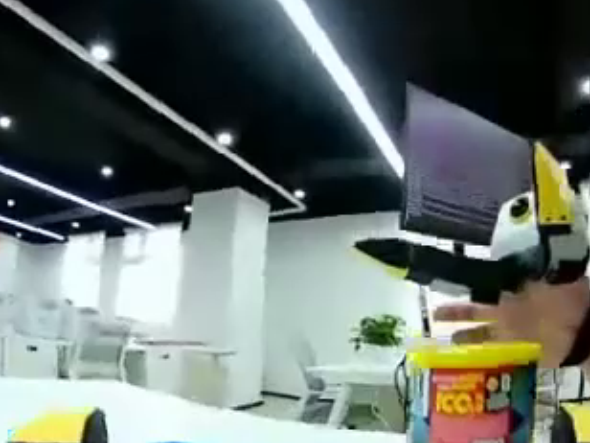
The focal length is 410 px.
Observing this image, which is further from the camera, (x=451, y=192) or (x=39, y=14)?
(x=39, y=14)

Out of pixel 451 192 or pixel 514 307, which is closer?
pixel 514 307

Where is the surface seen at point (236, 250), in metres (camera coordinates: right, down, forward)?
(-0.663, 0.323, 4.548)

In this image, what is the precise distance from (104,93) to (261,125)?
150.2 cm

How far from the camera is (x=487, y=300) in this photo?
1.022 ft

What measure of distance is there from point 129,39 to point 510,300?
120.17 inches

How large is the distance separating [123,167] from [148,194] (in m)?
0.764

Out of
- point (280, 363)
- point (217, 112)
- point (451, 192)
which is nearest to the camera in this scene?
point (451, 192)

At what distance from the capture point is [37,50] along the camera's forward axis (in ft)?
8.548

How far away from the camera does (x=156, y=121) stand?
364.3cm

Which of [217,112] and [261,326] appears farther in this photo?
[261,326]

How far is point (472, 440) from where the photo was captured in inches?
5.81

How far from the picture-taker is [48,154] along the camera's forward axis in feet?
13.854

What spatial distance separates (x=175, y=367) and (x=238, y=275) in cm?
158.1

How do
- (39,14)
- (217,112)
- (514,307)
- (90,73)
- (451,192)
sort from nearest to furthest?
1. (514,307)
2. (451,192)
3. (39,14)
4. (90,73)
5. (217,112)

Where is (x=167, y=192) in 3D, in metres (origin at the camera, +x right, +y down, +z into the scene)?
(-1.691, -0.377, 5.177)

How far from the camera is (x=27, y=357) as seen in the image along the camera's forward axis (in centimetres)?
196.3

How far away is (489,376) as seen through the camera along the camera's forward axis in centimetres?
15.4

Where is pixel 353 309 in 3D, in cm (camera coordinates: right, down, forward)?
(72.5, 110.8, 496.9)

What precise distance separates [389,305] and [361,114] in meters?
2.658

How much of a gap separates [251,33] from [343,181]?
242.9 cm

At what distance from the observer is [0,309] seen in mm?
1914

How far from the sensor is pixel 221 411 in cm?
93.8
